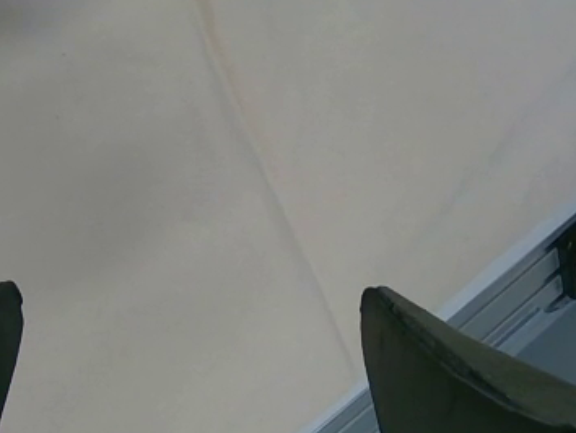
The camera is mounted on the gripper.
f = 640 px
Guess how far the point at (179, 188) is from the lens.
30.8cm.
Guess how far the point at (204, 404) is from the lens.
36.6cm.
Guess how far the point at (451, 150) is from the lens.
40.6cm.
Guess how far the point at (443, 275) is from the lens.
44.6cm.
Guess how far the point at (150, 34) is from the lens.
27.4cm.
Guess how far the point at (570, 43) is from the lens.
43.3cm.
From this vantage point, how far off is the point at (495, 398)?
8.6cm.
